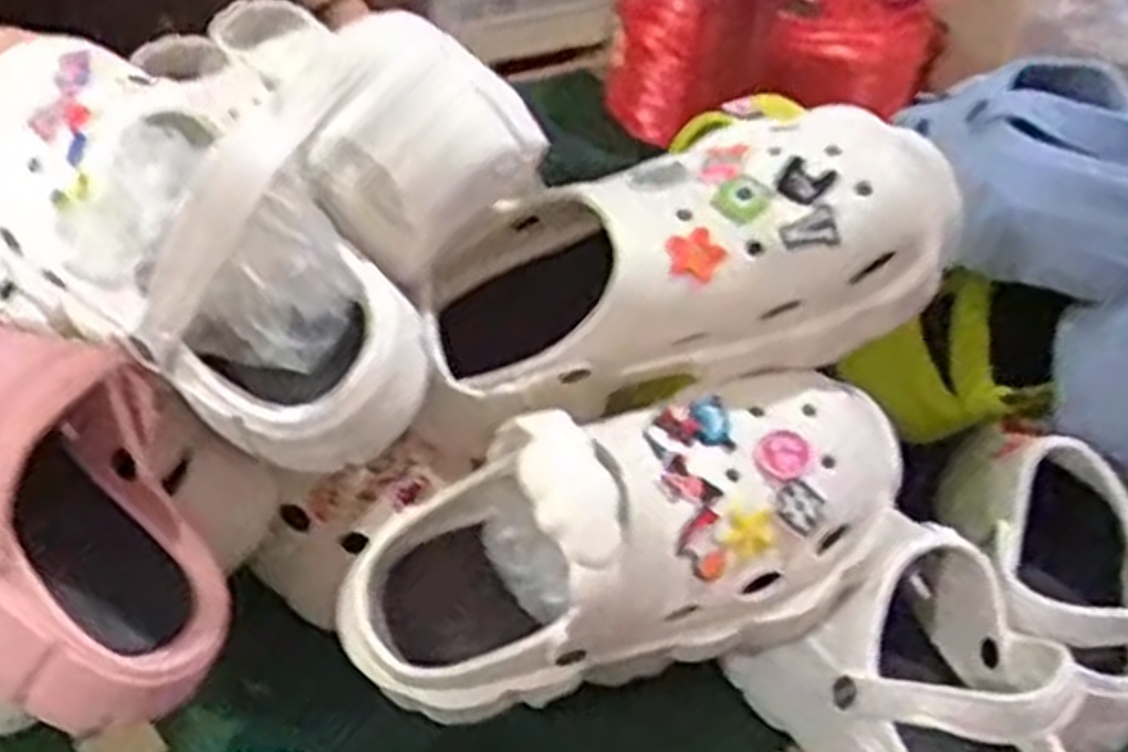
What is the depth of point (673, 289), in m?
0.514
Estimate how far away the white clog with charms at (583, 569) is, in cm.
54.7
